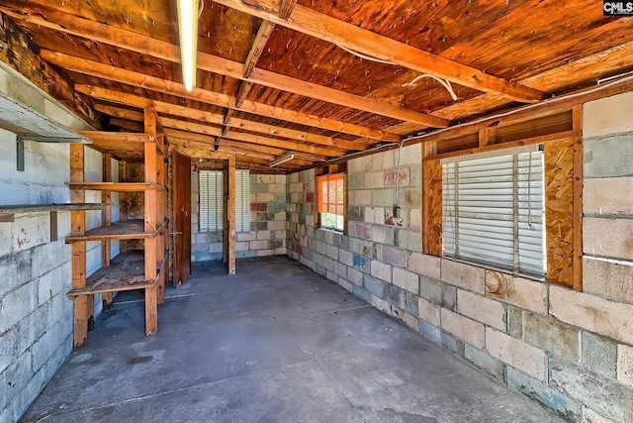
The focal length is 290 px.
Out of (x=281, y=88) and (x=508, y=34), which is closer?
(x=508, y=34)

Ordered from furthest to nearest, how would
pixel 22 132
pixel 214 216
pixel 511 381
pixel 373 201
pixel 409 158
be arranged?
1. pixel 214 216
2. pixel 373 201
3. pixel 409 158
4. pixel 511 381
5. pixel 22 132

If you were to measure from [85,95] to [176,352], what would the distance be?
2.84 metres

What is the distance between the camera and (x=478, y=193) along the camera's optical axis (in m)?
2.69

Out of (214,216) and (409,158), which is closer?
(409,158)

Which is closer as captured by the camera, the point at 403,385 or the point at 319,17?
the point at 319,17

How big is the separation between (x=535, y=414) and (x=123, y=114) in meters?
4.93

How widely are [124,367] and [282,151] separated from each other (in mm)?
3618

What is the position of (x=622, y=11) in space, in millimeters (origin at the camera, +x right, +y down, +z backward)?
(1375, -897, -1295)

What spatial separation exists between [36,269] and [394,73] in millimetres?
3063

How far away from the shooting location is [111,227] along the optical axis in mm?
3488

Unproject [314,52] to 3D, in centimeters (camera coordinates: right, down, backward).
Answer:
(-2, -101, -184)

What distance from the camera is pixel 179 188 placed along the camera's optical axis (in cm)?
490

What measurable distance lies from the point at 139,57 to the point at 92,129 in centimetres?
171

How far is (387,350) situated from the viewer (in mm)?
2949

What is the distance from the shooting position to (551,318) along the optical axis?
6.89 feet

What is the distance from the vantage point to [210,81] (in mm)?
2410

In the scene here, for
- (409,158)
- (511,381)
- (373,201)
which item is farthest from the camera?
(373,201)

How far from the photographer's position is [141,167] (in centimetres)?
550

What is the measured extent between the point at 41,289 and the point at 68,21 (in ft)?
6.47

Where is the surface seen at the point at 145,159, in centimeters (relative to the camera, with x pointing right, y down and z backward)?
(-179, -54, -303)

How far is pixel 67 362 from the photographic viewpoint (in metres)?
2.66

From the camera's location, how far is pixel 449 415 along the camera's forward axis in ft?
6.73
